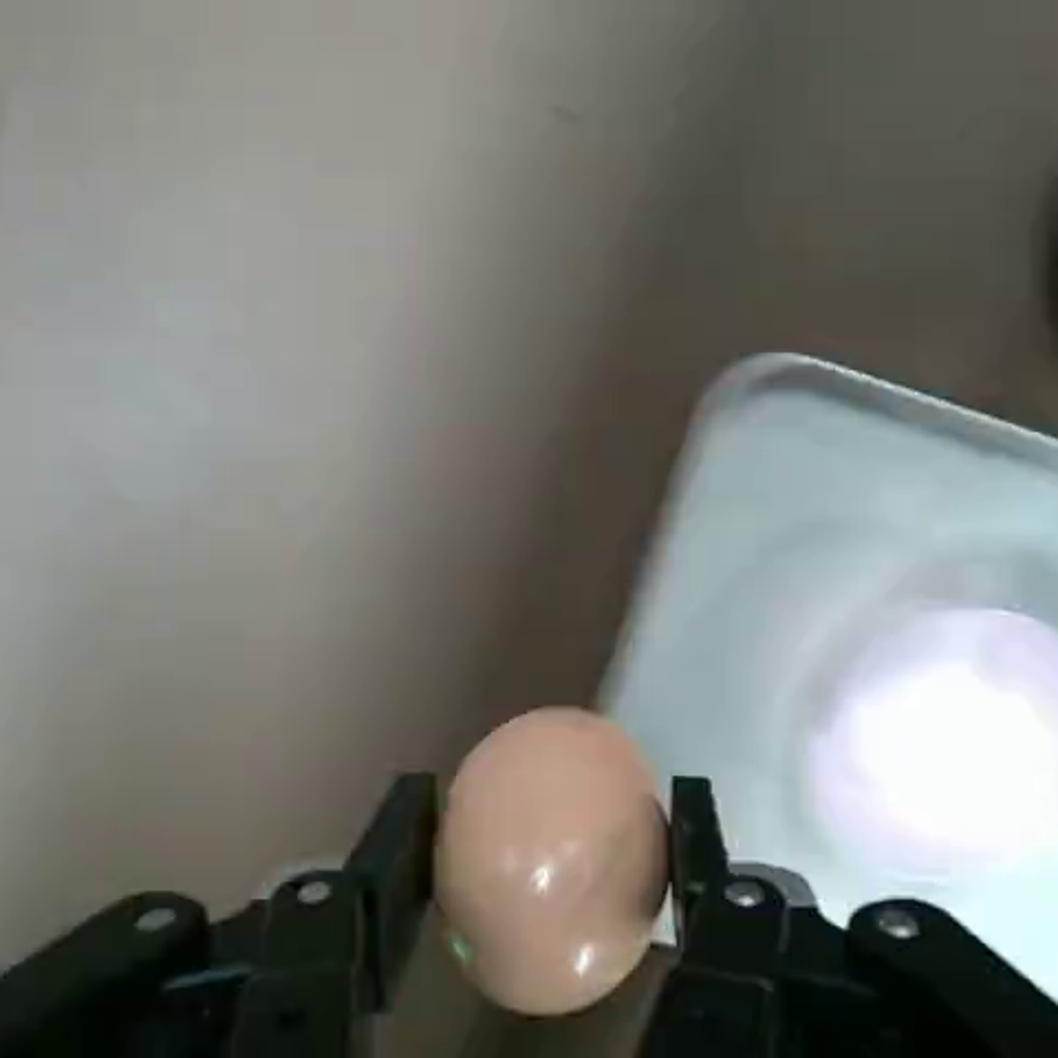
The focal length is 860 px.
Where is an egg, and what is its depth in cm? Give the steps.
Pixel: (549, 843)
Edge pixels: (551, 708), (551, 1015)
Apparent size = 1015 - 708 = 307 px
True size: about 4.6 cm
Distance from the camera = focal length * true size / apparent size = 860 * 4.6 / 307 = 12.9 cm
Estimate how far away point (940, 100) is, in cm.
31.9
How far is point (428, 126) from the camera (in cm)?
31.1
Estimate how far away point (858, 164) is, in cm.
32.3
